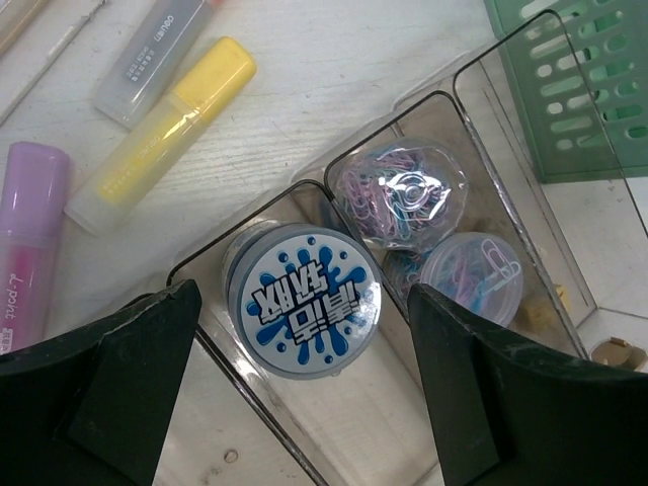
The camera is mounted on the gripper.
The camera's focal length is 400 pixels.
### If this photo were rotated 90 degrees counterclockwise, would the yellow highlighter at (162, 132) end up below or above the purple highlighter at (30, 233)?
Above

### Of the grey marker at (152, 56) or the purple highlighter at (30, 233), which one would someone be wrong to call the one on the left in this photo?
The grey marker

### To get farther from the grey marker at (152, 56), which way should the gripper slide sideways in the camera's view, right or left?
Right

